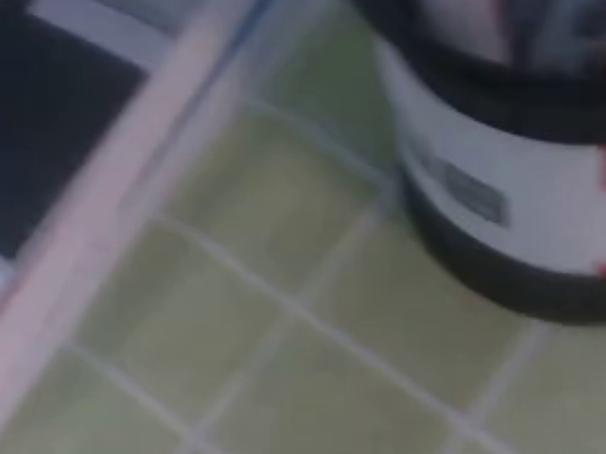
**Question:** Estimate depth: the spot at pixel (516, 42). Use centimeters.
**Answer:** Around 26.3 cm

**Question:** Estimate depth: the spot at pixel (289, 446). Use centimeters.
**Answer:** Around 30.8 cm

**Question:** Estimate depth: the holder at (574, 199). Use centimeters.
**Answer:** Around 25.5 cm

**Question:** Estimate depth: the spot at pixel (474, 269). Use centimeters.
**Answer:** Around 30.3 cm

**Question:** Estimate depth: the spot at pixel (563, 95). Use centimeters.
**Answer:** Around 22.7 cm

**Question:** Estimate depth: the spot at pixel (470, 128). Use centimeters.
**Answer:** Around 24.4 cm

